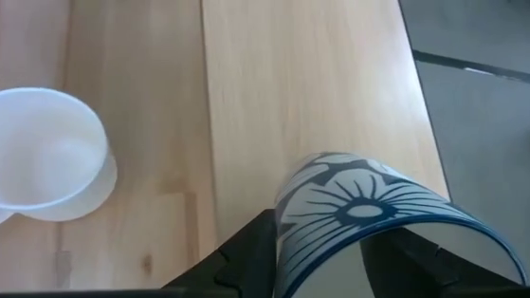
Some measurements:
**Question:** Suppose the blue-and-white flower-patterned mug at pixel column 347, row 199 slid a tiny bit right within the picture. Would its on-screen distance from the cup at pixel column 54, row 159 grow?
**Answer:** yes

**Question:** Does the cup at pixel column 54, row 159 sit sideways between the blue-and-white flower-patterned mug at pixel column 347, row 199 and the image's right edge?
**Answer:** no

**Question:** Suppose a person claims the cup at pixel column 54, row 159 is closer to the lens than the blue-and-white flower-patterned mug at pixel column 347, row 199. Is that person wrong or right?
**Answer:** wrong

